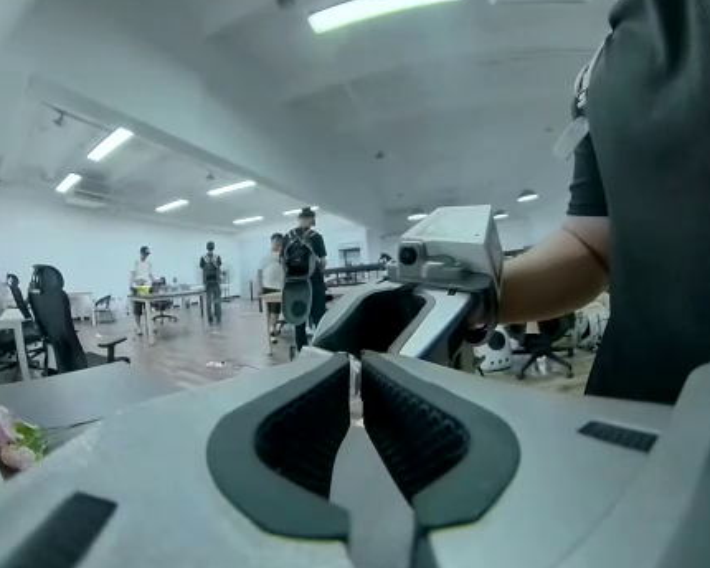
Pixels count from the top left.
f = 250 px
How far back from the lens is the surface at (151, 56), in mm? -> Approximately 1015 mm.
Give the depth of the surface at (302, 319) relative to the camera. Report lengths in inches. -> Approximately 95.0 in.
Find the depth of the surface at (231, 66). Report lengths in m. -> Approximately 1.731 m.
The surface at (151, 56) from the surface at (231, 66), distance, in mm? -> Approximately 937 mm.
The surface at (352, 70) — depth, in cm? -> Approximately 205.2 cm.
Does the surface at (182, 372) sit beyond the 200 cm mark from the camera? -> Yes.
